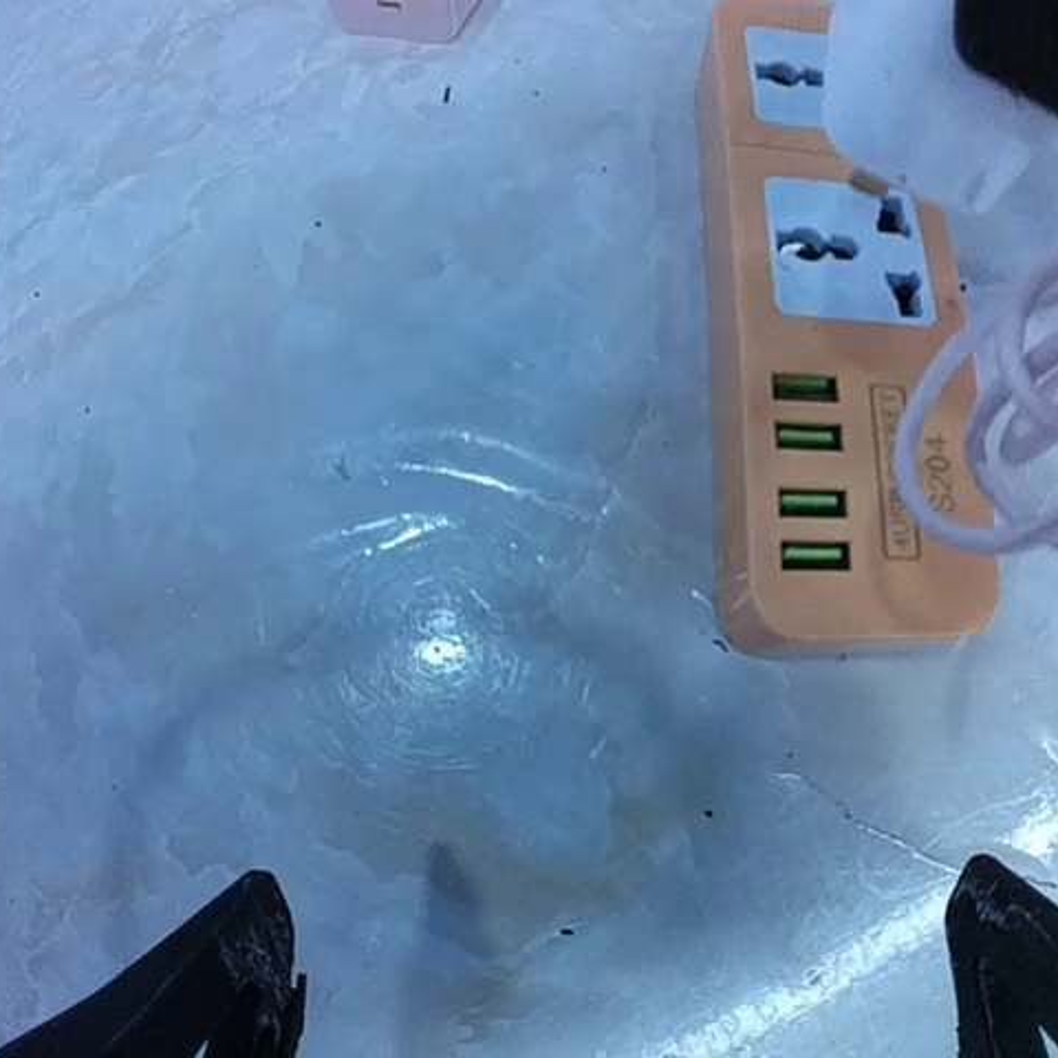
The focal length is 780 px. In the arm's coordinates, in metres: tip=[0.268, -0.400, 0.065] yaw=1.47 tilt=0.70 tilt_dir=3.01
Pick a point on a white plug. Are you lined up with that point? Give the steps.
White plug: at (920, 100)
Going straight down, the gripper lands at: (609, 849)
Error right in the picture ≈ 0.038 m
Error up in the picture ≈ 0.094 m
Picture right, in the arm's axes = (cos(yaw), sin(yaw)) = (cos(1.47), sin(1.47)) = (0.101, 0.995)
Picture up, in the arm's axes = (-sin(yaw), cos(yaw)) = (-0.995, 0.101)
Move = error right * picture right + error up * picture up = 0.038 * (0.101, 0.995) + 0.094 * (-0.995, 0.101) = (-0.090, 0.047) m
Target = tip + move = (0.268, -0.400) + (-0.090, 0.047) = (0.178, -0.353) m
Distance to move = sqrt((-0.090)^2 + 0.047^2) = 0.102 m
Lined up (within 0.02 m)? 0.102 >= 0.02, so no
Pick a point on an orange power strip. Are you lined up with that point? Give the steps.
Orange power strip: at (840, 378)
Going straight down, the gripper lands at: (609, 849)
Error right in the picture ≈ 0.045 m
Error up in the picture ≈ 0.086 m
Picture right, in the arm's axes = (cos(yaw), sin(yaw)) = (cos(1.47), sin(1.47)) = (0.101, 0.995)
Picture up, in the arm's axes = (-sin(yaw), cos(yaw)) = (-0.995, 0.101)
Move = error right * picture right + error up * picture up = 0.045 * (0.101, 0.995) + 0.086 * (-0.995, 0.101) = (-0.081, 0.053) m
Target = tip + move = (0.268, -0.400) + (-0.081, 0.053) = (0.187, -0.347) m
Distance to move = sqrt((-0.081)^2 + 0.053^2) = 0.097 m
Lined up (within 0.02 m)? 0.097 >= 0.02, so no
